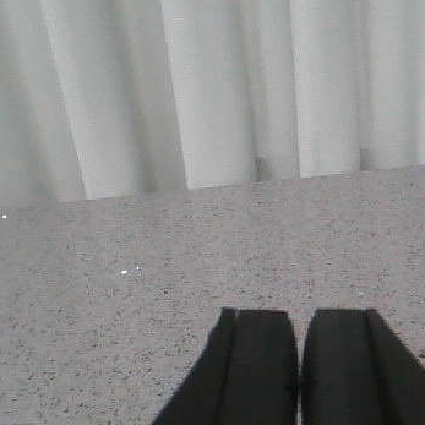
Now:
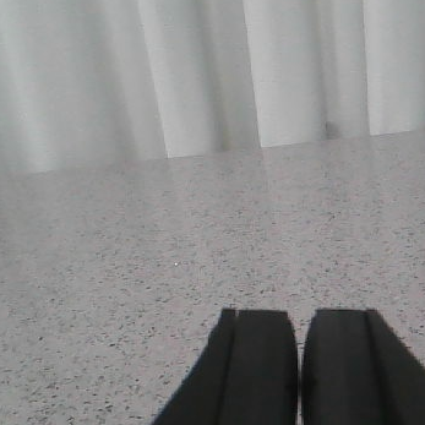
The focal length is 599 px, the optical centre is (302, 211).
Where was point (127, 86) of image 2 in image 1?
[40, 119]
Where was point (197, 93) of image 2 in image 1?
[119, 130]
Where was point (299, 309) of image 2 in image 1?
out of view
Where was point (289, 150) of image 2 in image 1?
[219, 192]
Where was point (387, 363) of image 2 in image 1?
on the gripper
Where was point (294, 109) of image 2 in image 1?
[223, 148]
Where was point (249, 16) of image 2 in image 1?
[173, 54]
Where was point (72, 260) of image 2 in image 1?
out of view
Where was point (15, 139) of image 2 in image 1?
out of view
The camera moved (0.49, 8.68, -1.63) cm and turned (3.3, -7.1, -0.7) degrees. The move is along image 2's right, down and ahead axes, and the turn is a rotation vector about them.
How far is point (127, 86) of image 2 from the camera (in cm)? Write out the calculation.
In image 1: (40, 119)
Lens distortion: small
With the camera's turn undone = (40, 119) rotated by (-3.3, 7.1, 0.7) degrees = (127, 155)
Disparity in y = 155 - 86 = 69 px
Pixels from centre = 155 - 211 = -56 px
Depth = (focal length · move down - pixels from centre · move ahead) / disparity = (599 · 8.68 - (-56) · (-1.63)) / 69 = (5199.32 - 91.28) / 69 = 5108.04 / 69 = 74.0 cm
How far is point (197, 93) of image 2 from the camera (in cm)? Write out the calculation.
In image 1: (119, 130)
Lens distortion: small
With the camera's turn undone = (119, 130) rotated by (-3.3, 7.1, 0.7) degrees = (199, 165)
Disparity in y = 165 - 93 = 72 px
Pixels from centre = 165 - 211 = -46 px
Depth = (focal length · move down - pixels from centre · move ahead) / disparity = (599 · 8.68 - (-46) · (-1.63)) / 72 = (5199.32 - 74.98) / 72 = 5124.34 / 72 = 71.2 cm
